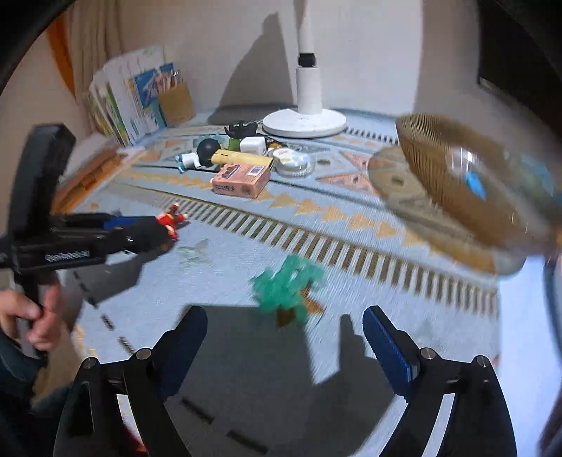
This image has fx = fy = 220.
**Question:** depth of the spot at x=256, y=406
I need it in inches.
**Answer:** That's 4.2in.

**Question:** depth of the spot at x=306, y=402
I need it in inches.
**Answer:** That's 4.2in.

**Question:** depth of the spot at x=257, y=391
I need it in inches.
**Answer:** That's 4.4in.

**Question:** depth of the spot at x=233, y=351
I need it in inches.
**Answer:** That's 5.1in.

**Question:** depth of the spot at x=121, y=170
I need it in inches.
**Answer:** That's 13.7in.

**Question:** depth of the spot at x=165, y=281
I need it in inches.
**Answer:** That's 6.7in.

